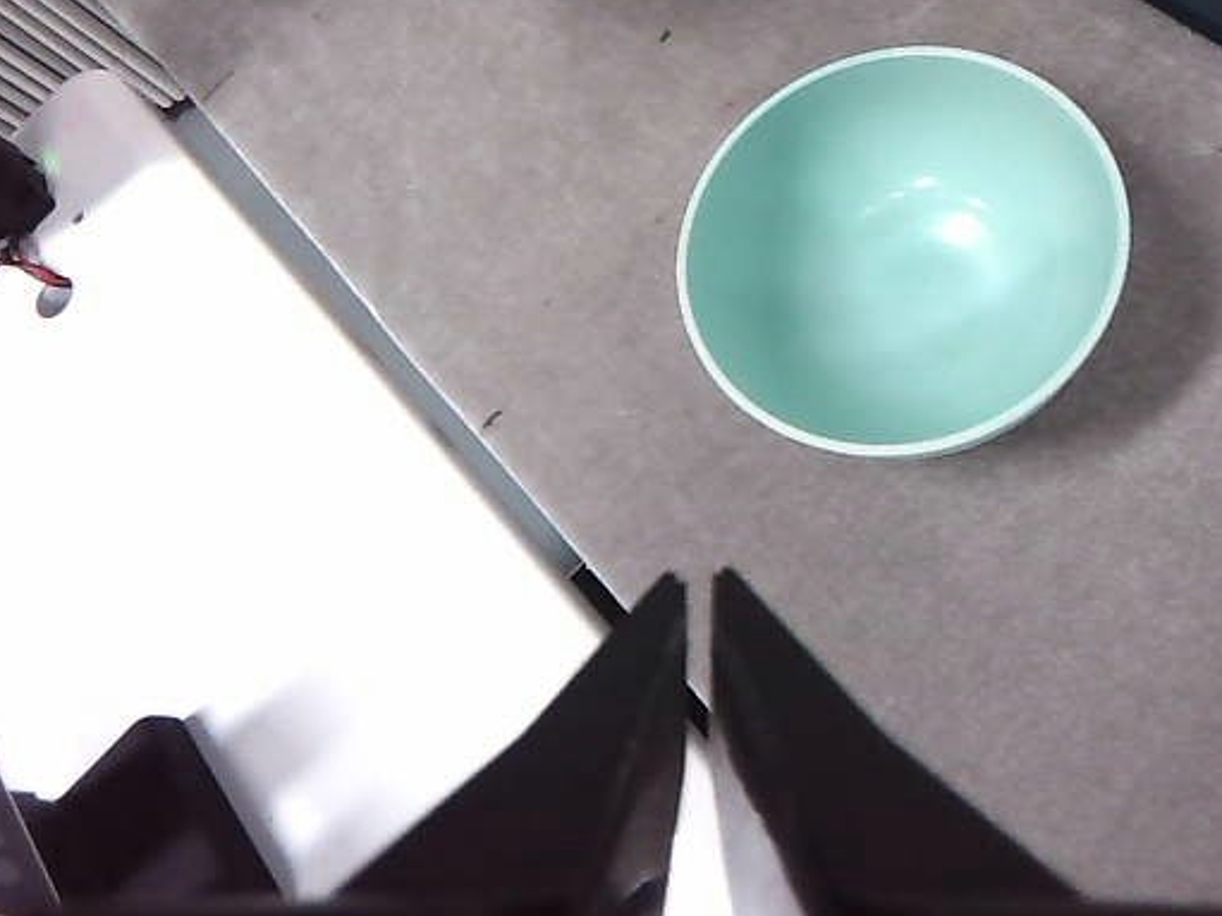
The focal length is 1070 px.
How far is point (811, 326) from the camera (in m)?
0.341
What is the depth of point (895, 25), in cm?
37.7
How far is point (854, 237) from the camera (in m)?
0.346
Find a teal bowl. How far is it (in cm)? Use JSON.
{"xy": [905, 237], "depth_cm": 34.4}
